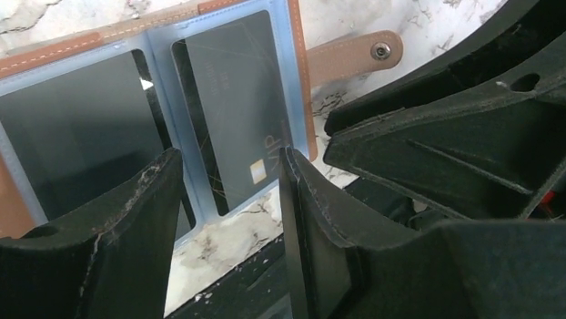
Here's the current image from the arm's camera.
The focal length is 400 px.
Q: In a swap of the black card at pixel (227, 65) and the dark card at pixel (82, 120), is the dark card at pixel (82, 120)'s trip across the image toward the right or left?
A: Right.
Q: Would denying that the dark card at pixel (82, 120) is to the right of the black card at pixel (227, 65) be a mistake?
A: No.
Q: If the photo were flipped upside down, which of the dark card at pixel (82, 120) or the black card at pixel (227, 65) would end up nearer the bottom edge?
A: The black card.
